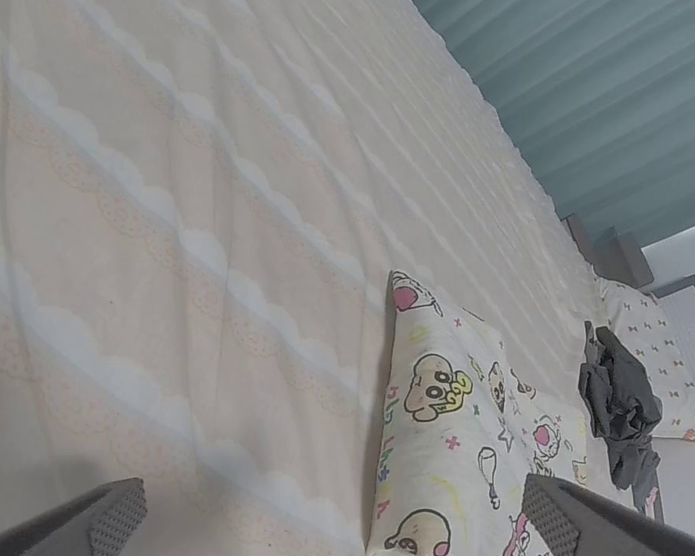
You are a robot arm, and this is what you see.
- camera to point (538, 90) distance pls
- It's roughly 55.4 in from the lens.
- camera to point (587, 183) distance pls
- It's roughly 65.9 in from the lens.
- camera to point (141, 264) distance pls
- It's roughly 6.4 in from the lens.
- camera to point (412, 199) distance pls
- It's roughly 16.4 in from the lens.
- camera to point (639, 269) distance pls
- It's roughly 68.3 in from the lens.
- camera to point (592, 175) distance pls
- It's roughly 64.4 in from the lens.
